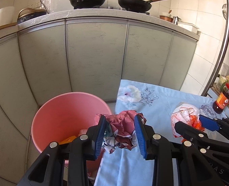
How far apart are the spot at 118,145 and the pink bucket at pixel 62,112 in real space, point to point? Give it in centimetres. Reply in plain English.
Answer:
Measured point to point, the spot at 118,145 and the pink bucket at pixel 62,112 are 27.9 cm apart.
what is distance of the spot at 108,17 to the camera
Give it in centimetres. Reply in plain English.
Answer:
The distance between the lens and the spot at 108,17 is 51.4 cm.
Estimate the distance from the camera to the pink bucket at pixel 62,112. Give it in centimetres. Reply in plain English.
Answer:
Along the camera's viewing axis, the pink bucket at pixel 62,112 is 32.9 cm out.
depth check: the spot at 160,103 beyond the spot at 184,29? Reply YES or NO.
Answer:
NO
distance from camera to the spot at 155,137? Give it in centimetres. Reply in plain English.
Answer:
The depth of the spot at 155,137 is 7.7 cm.
